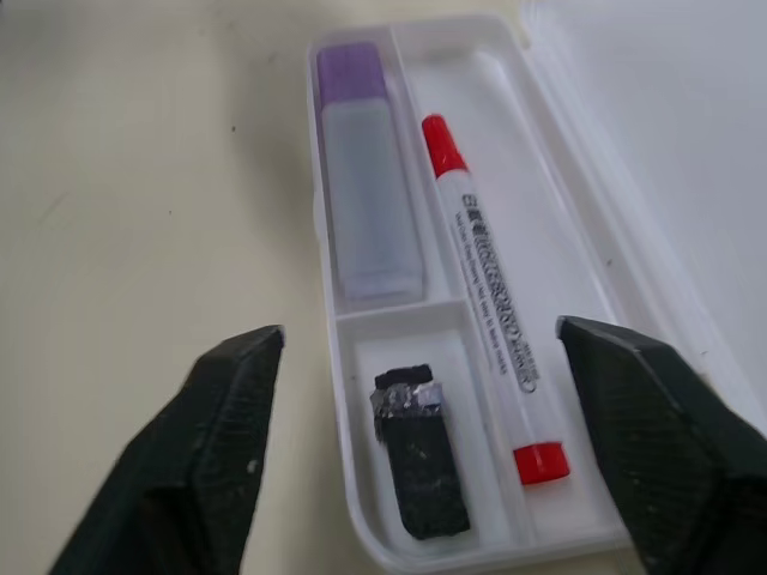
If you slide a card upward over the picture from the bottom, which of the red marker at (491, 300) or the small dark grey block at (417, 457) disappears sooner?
The small dark grey block
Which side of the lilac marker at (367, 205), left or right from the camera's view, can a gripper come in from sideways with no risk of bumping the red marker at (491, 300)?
Left
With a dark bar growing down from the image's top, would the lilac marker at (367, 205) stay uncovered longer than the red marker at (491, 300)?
No
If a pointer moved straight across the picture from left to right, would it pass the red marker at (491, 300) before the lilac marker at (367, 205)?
No
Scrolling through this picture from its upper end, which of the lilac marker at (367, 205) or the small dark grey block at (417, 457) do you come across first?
The lilac marker
